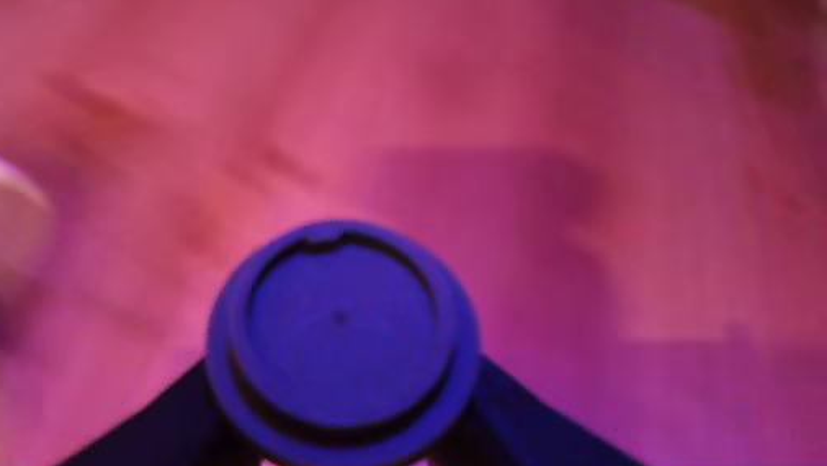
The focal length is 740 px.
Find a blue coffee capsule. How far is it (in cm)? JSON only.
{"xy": [344, 344], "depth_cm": 8.8}
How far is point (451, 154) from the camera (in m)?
0.308
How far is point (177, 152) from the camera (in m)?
0.314
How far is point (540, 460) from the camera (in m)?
0.079
